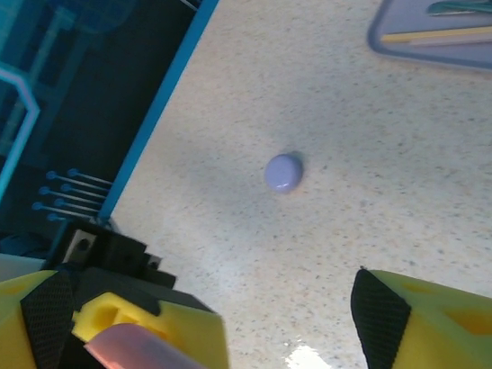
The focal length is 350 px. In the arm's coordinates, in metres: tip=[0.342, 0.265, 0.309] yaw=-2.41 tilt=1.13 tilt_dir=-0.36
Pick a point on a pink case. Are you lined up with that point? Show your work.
Pink case: pixel (133, 354)
Spot straight below the gripper: (470, 317)
Error right in the image ≈ -0.025 m
Error up in the image ≈ -0.016 m
Image right, in the arm's axes = (cos(yaw), sin(yaw)) = (cos(-2.41), sin(-2.41)) = (-0.744, -0.668)
Image up, in the arm's axes = (-sin(yaw), cos(yaw)) = (0.668, -0.744)
Move = error right × image right + error up × image up = -0.025 × (-0.744, -0.668) + (-0.016) × (0.668, -0.744) = (0.008, 0.029) m
Goal = tip + move = (0.342, 0.265) + (0.008, 0.029) = (0.350, 0.294) m
Length of the move = √(0.008² + 0.029²) = 0.030 m
Lined up (within 0.02 m)? 0.030 ≥ 0.02, so no
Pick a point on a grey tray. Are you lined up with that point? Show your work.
Grey tray: pixel (420, 10)
Spot straight below the gripper: (470, 317)
Error right in the image ≈ 0.047 m, after correcting for the viewing angle (in raw pixels, the point is left of the landing spot)
Error up in the image ≈ 0.305 m
Image right, in the arm's axes = (cos(yaw), sin(yaw)) = (cos(-2.41), sin(-2.41)) = (-0.744, -0.668)
Image up, in the arm's axes = (-sin(yaw), cos(yaw)) = (0.668, -0.744)
Move = error right × image right + error up × image up = 0.047 × (-0.744, -0.668) + 0.305 × (0.668, -0.744) = (0.169, -0.258) m
Goal = tip + move = (0.342, 0.265) + (0.169, -0.258) = (0.511, 0.007) m
Length of the move = √(0.169² + (-0.258)²) = 0.308 m
Lined up (within 0.02 m)? 0.308 ≥ 0.02, so no
